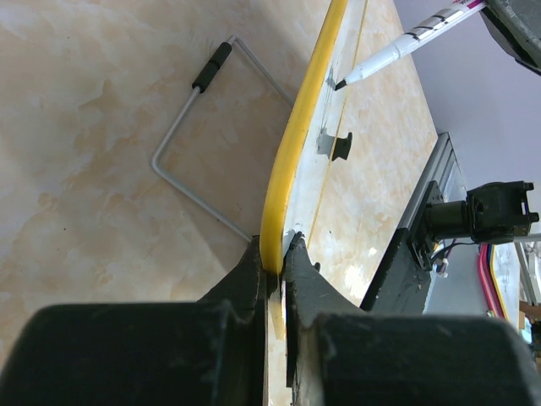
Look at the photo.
(1) Tell me the sideways offset of the marker relative to the end effector. Reply in plain English.
Solution: Estimate: 8.5 centimetres to the right.
(2) if the hand moves 5 centimetres straight ahead, does it still fall short of the marker
True or false?
Solution: true
